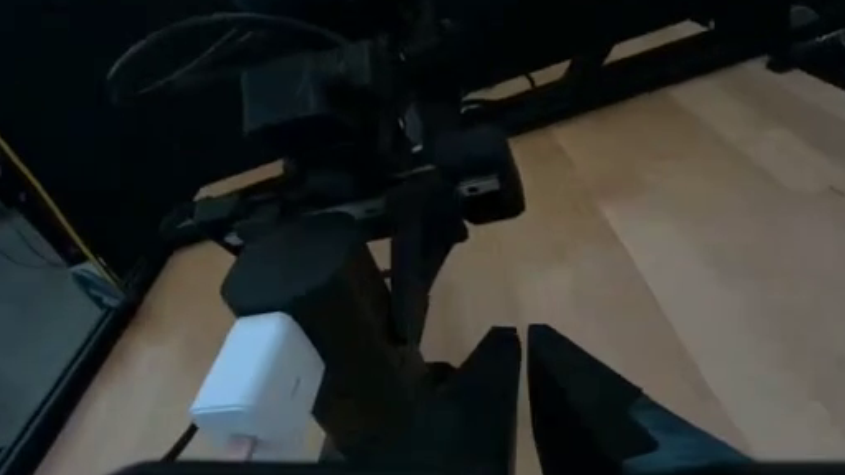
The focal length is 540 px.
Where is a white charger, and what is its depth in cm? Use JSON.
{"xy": [258, 385], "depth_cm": 19.0}
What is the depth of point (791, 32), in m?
0.588
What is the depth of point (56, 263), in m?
3.002
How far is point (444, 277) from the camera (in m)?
0.449
